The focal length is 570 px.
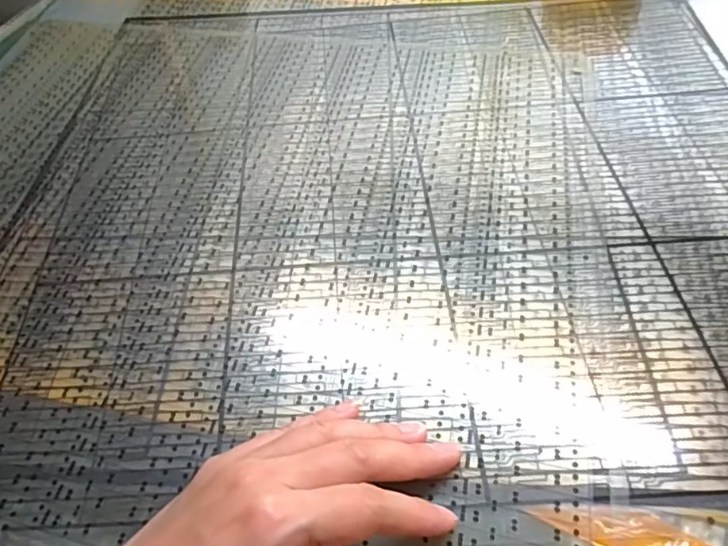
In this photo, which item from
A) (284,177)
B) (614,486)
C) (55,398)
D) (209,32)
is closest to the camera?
(614,486)

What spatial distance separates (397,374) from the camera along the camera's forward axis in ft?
0.969

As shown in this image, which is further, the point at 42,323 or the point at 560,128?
the point at 560,128

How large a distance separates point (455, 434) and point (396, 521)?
62mm

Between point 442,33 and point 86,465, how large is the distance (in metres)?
0.426

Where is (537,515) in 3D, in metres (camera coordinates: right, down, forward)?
(0.073, 0.102, 0.258)

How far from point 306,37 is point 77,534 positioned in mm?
415

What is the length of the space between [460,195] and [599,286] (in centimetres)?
9.9

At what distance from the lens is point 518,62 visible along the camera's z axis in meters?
0.460

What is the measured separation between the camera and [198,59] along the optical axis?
1.579ft

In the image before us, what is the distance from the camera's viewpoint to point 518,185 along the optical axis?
0.375m

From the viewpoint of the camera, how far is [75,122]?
0.433 m

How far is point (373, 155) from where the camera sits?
0.395 metres

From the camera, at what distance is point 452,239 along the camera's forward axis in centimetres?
34.8

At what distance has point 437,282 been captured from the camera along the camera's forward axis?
0.328 metres

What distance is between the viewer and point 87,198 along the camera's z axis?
37.6 centimetres

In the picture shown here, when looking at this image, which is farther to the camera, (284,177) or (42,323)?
(284,177)

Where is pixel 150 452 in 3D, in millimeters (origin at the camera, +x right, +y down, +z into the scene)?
(-104, 86, 275)

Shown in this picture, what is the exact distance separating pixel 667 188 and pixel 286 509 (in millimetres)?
306

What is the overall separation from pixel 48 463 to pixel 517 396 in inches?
9.03

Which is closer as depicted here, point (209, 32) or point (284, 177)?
point (284, 177)

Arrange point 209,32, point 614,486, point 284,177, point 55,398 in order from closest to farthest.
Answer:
point 614,486 < point 55,398 < point 284,177 < point 209,32

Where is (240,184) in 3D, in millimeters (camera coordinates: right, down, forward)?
(-85, -62, 378)
